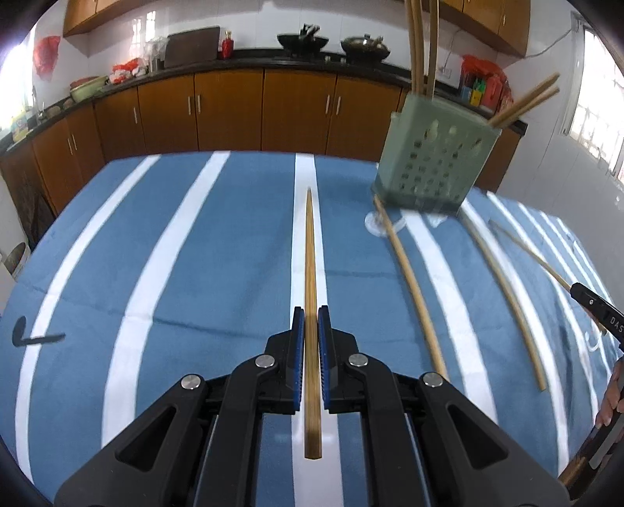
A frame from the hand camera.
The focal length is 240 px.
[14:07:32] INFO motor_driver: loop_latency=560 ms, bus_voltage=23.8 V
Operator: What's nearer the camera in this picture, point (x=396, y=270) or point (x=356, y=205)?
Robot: point (x=396, y=270)
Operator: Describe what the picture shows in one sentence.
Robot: A black gripper holds a wooden stick over a blue-and-white striped cloth, with more sticks lying around, a pale green perforated basket holding others, and a kitchen counter with brown cabinets behind.
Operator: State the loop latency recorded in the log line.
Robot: The loop latency recorded is 560 ms.
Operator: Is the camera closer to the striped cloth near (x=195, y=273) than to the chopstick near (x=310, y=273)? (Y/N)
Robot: N.
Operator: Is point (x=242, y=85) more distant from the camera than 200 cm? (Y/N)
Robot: N.
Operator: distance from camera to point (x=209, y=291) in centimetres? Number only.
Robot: 18
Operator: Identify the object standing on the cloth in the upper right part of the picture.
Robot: A pale green perforated basket
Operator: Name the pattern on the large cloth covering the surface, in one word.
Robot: Striped
